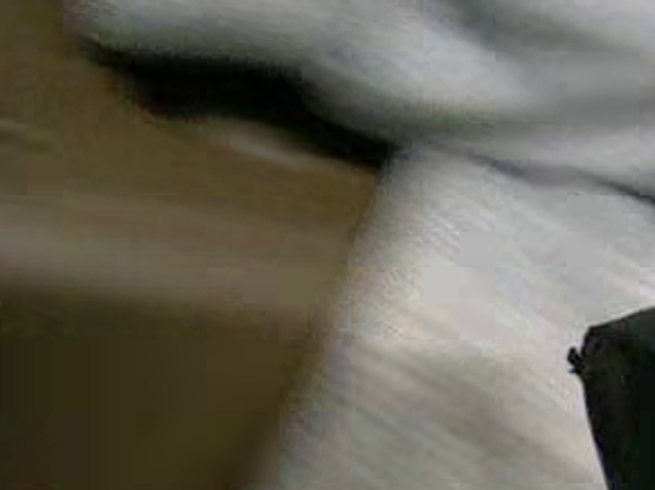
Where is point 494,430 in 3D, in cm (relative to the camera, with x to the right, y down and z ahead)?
(2.5, 2.9, 14.1)

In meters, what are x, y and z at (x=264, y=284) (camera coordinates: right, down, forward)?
(-0.010, 0.007, 0.141)

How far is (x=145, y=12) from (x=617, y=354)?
8.3cm

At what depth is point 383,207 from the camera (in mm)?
155

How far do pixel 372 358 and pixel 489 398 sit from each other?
19 millimetres

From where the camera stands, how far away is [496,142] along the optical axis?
6.11 inches

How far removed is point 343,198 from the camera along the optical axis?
0.15m

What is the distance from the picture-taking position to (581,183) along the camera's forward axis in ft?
0.52

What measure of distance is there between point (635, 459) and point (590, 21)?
0.07m

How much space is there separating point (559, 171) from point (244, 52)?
0.186ft

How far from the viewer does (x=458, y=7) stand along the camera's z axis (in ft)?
0.45

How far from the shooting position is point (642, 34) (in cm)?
14.0

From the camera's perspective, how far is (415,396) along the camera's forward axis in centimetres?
14.1

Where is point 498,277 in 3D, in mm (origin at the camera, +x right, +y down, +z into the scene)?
(27, 6, 148)

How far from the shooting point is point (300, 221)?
0.15m

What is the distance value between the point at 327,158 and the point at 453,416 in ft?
0.16

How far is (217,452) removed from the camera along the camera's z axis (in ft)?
0.46
